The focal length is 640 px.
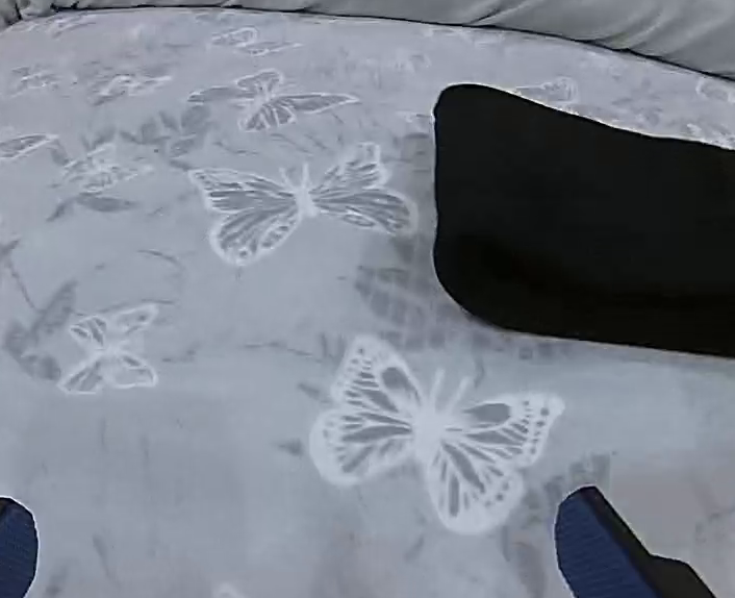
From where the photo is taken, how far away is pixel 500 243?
0.32 m

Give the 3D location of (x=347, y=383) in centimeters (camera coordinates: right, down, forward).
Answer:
(-1.0, 4.1, 31.3)

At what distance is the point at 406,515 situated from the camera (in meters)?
0.26

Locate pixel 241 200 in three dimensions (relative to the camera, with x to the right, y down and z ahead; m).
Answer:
(-0.088, -0.069, 0.440)

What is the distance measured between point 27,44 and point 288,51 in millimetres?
403

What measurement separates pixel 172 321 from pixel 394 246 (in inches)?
5.72

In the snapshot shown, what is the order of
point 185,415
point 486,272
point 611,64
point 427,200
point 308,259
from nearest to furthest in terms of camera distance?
point 185,415 < point 486,272 < point 308,259 < point 427,200 < point 611,64

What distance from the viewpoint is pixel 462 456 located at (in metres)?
0.28

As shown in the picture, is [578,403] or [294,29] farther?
[294,29]

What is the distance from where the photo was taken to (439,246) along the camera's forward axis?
0.32 m

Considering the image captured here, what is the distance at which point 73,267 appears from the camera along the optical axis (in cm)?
37.5

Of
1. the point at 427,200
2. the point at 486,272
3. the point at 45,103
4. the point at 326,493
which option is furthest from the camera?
the point at 45,103

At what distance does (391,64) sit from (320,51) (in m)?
0.09

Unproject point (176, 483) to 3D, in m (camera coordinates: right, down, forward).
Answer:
(-0.082, 0.081, 0.262)

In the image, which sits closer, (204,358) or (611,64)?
(204,358)

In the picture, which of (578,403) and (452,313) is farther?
(452,313)

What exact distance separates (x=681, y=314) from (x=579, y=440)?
0.321 ft

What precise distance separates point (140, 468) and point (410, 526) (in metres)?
0.12

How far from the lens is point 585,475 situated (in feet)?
0.90

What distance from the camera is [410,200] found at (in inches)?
17.50

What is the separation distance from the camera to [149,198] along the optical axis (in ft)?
1.44

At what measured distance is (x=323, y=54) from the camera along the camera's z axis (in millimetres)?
689

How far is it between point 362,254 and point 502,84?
0.34 m
